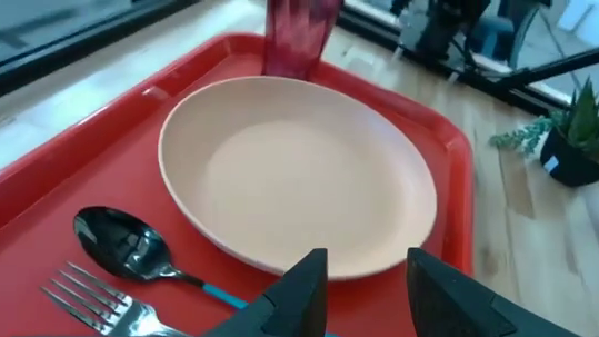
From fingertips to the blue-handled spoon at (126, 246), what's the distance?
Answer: The gap between the jaw tips and the blue-handled spoon at (126, 246) is about 0.197 m.
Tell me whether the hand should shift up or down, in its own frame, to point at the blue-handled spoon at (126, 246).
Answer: For pointing at the blue-handled spoon at (126, 246), the required vertical shift in the gripper's own frame is down.
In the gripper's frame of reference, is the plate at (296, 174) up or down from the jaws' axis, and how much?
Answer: The TCP, moving up or down in the gripper's frame to center on the plate at (296, 174), needs to go 0.038 m down.
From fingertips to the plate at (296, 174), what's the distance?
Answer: The gap between the jaw tips and the plate at (296, 174) is about 0.251 m.
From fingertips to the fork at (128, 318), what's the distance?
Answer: The gap between the jaw tips and the fork at (128, 318) is about 0.188 m.
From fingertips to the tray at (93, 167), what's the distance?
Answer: The gap between the jaw tips and the tray at (93, 167) is about 0.279 m.
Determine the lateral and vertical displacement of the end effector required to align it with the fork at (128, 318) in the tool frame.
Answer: To center the fork at (128, 318) on the tool axis, the gripper moves 0.142 m left and 0.088 m down.
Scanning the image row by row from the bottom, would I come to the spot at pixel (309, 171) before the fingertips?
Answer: No.
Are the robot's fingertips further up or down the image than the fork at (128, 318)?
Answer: The robot's fingertips are further up in the image.
